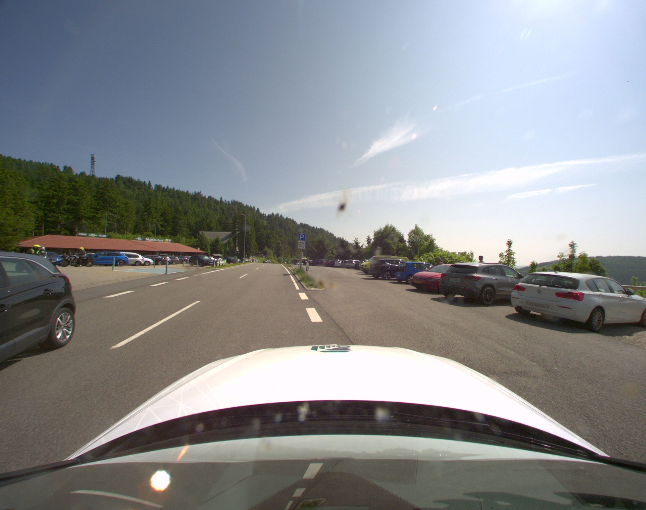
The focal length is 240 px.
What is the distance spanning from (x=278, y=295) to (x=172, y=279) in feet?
31.7

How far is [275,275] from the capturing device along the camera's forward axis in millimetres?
19283

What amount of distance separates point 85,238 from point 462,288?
81.8 metres

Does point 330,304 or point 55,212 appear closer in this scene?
point 330,304

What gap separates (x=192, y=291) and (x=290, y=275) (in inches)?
375

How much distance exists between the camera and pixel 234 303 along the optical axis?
25.2 ft

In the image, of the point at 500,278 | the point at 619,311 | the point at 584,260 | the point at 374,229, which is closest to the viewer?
the point at 619,311

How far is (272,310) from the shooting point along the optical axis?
21.8 ft

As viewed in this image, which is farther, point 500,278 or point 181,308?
point 500,278

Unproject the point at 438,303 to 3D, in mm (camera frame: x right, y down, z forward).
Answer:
(3994, 1768, 8696)

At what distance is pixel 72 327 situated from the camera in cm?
431

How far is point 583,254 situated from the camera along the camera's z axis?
15291mm

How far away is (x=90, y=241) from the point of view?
59.0m

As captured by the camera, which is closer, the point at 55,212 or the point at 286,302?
the point at 286,302

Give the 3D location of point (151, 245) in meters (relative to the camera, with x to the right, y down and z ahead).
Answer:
(-51.73, -2.42, 70.87)

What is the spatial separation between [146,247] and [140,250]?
2761 millimetres

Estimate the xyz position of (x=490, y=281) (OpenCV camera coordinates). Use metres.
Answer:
(6.03, 1.01, 8.93)

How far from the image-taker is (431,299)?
9518 millimetres

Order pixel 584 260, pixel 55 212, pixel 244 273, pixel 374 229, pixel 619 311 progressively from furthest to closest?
pixel 55 212 > pixel 374 229 > pixel 244 273 > pixel 584 260 > pixel 619 311

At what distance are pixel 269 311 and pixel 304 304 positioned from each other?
47.6 inches

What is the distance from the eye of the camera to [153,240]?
241 feet

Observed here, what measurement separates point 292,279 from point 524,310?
1193 centimetres

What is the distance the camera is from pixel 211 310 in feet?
21.5
